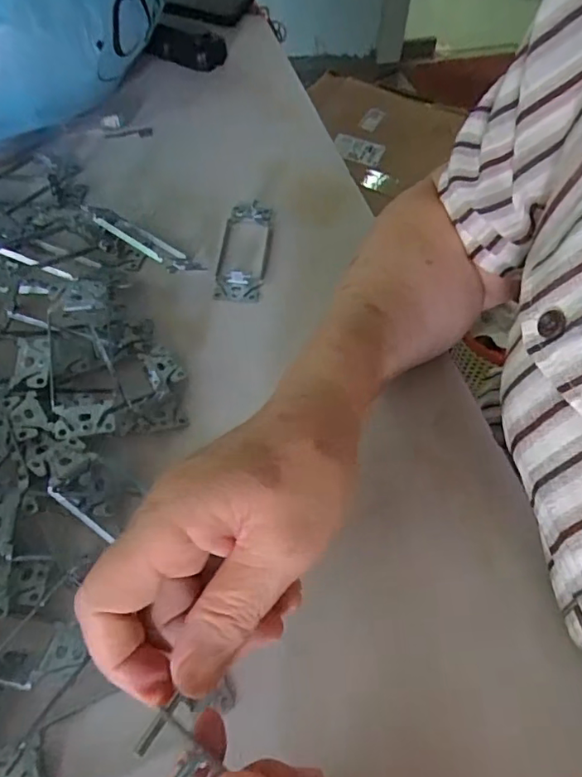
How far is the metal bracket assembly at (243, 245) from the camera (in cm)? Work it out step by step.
Endpoints: (254, 201), (235, 301)
True size ≈ 8.1 cm
Size in pixels = sqrt((254 - 235)^2 + (301 - 201)^2) = 102 px
Focal length ≈ 550 px
Distance = focal length * true size / size in pixels = 550 * 8.1 / 102 = 43.7 cm
